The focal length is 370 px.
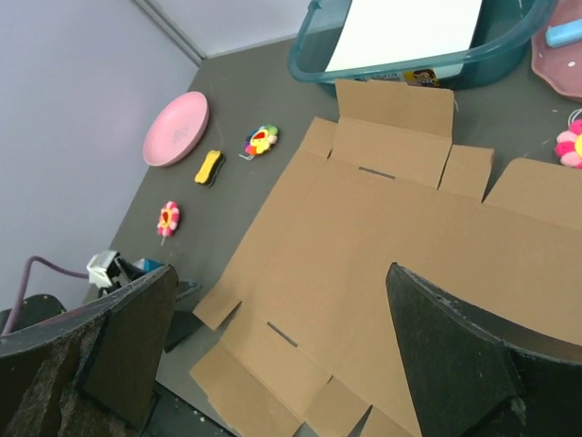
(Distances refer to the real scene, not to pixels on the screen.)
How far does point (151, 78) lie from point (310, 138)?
524 millimetres

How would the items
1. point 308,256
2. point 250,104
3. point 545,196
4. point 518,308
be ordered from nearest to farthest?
point 518,308
point 545,196
point 308,256
point 250,104

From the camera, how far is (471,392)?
0.269 ft

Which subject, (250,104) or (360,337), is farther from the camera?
(250,104)

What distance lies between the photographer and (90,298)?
31.77 inches

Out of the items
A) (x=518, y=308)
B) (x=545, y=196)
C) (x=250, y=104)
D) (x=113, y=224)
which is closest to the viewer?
(x=518, y=308)

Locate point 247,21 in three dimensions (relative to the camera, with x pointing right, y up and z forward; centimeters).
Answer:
(-9.9, 44.2, 83.1)

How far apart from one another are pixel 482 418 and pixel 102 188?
913mm

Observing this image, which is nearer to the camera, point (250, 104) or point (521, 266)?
point (521, 266)

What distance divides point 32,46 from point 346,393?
84.0cm

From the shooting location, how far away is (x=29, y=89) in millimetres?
726

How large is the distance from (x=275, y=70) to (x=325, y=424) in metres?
0.645

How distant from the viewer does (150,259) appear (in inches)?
28.42

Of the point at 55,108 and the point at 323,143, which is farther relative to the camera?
the point at 55,108

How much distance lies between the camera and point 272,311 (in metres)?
0.514

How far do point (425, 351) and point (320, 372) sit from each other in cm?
36.1

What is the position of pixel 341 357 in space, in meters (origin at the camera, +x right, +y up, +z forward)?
(0.060, -0.163, 0.433)

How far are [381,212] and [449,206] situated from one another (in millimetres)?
85

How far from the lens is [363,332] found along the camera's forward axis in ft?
1.417

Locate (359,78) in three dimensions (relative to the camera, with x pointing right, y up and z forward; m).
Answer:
(0.096, 0.196, 0.522)

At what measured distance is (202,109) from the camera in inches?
32.39

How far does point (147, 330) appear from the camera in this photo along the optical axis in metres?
0.117

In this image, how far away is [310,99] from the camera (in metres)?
0.664
